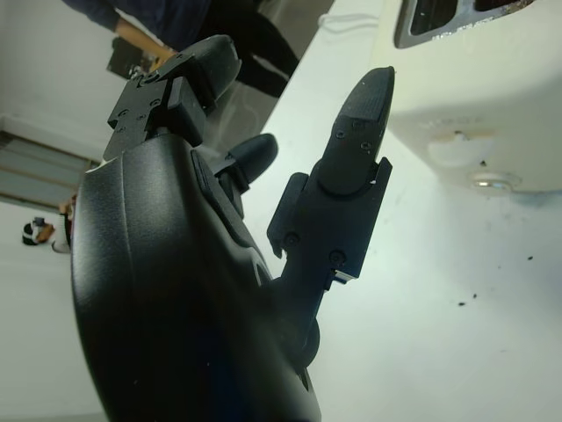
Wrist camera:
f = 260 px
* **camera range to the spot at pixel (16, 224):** 2.2 m
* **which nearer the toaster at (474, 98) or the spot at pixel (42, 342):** the toaster at (474, 98)
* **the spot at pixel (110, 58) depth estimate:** 2.7 m
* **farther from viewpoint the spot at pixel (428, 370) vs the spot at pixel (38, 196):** the spot at pixel (38, 196)
